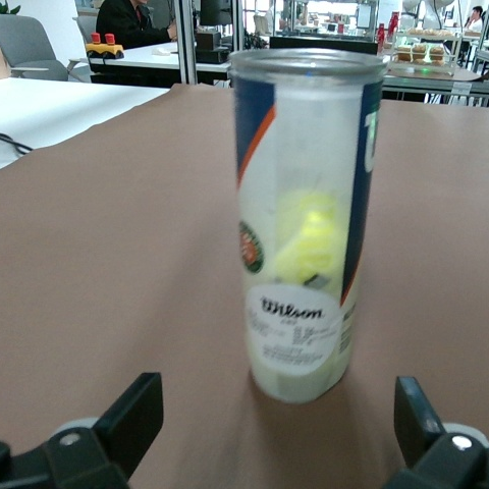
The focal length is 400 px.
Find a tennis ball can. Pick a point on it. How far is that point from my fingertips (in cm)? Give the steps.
Where the fingertips would meet: at (278, 398), depth ~ 16.4 cm
Tennis ball can: at (306, 102), depth ~ 15.9 cm
Ahead = object depth - fingertip depth = 15.9 - 16.4 = -0.5 cm
Right of the fingertips ~ 1.1 cm
Down from the fingertips ~ -12.1 cm
Total distance = sqrt(ahead**2 + right**2 + down**2) = sqrt((-0.5)**2 + 1.1**2 + (-12.1)**2) = 12.2 cm
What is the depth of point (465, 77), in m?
1.77
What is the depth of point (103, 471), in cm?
8.7
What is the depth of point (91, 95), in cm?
109.1
